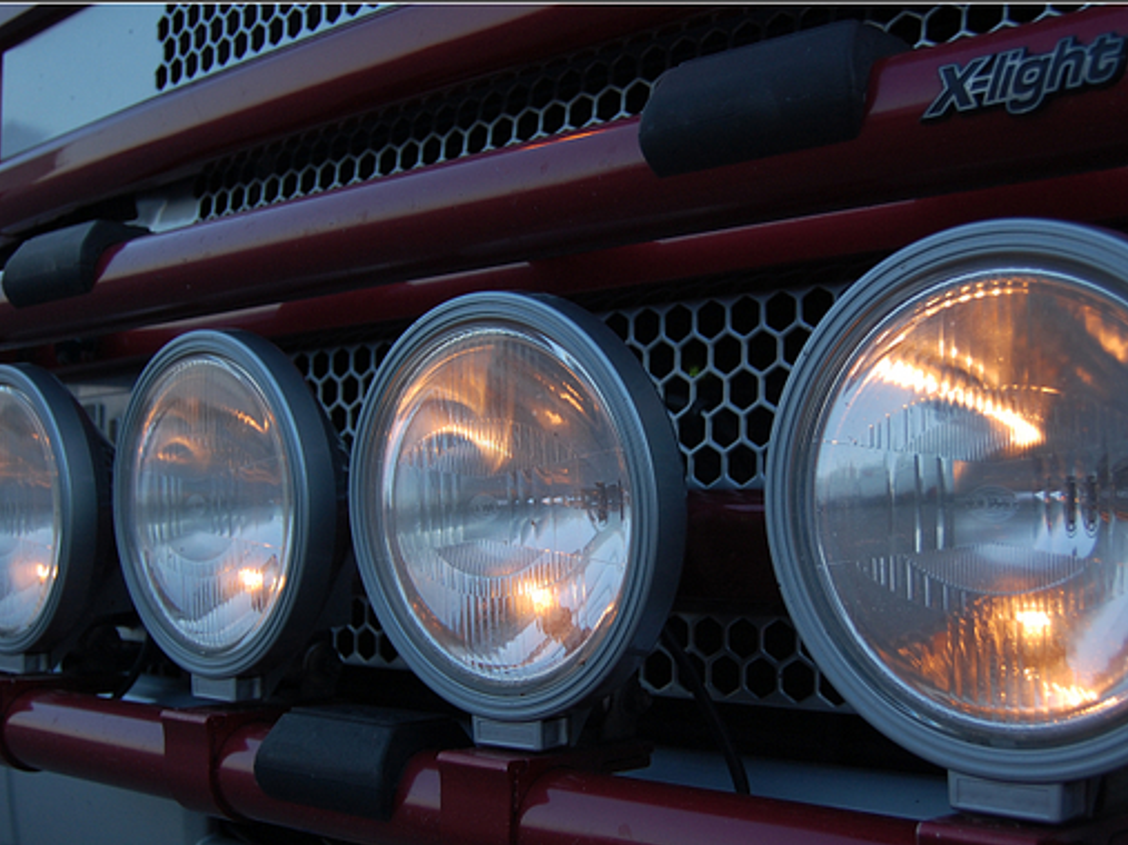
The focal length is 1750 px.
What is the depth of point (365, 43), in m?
0.985
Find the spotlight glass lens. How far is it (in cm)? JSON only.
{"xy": [1031, 501], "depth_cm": 70.7}
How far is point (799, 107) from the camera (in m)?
0.766
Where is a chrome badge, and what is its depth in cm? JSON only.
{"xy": [1028, 76], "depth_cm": 72.0}
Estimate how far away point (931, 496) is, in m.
0.730
